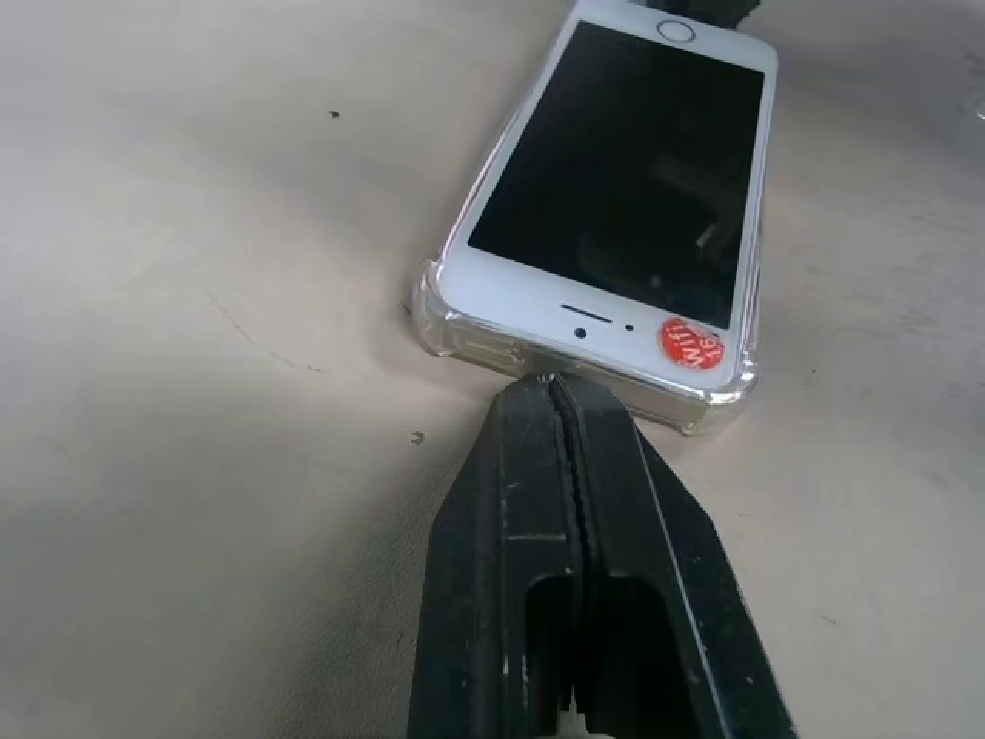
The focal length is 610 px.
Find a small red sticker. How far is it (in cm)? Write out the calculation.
Location: (693, 347)
Endpoints: (659, 332), (720, 361)
Apparent size = sqrt((720 - 659)**2 + (361 - 332)**2) = 68 px
Physical size ~ 1.2 cm
Depth = focal length * physical size / apparent size = 610 * 1.2 / 68 = 10.8 cm
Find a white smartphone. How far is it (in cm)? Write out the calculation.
Location: (604, 242)
Endpoints: (495, 151), (758, 223)
Apparent size = sqrt((758 - 495)**2 + (223 - 151)**2) = 273 px
Physical size ~ 5.6 cm
Depth = focal length * physical size / apparent size = 610 * 5.6 / 273 = 12.5 cm
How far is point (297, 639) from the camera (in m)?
0.08
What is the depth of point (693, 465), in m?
0.11
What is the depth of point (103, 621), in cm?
8.2
